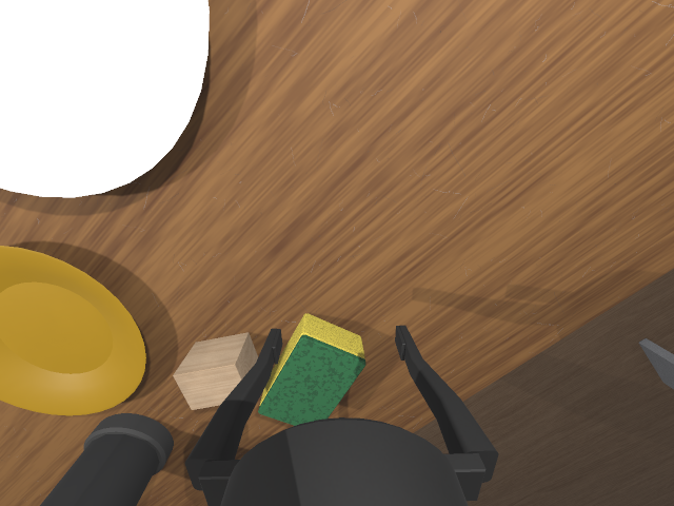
How far off is the block seen at (x=215, y=369) from whoever took this picture?
23.7 cm.
Please determine how far apart the plate seen at (x=63, y=338) and the sponge seen at (x=313, y=372) are.
25.3 cm.
Of the two, pixel (x=638, y=419) and the plate seen at (x=63, y=338), which one is farther back?
Pixel (x=638, y=419).
Say the depth of the sponge seen at (x=313, y=372).
24.8 cm.
Which object, pixel (x=668, y=186) or pixel (x=47, y=41), has more distance to the camera?
Pixel (x=668, y=186).
What's the range from the camera to pixel (x=133, y=273)?
25.0 cm.
What is the distance between the camera and pixel (x=322, y=403)?
26.2 cm.
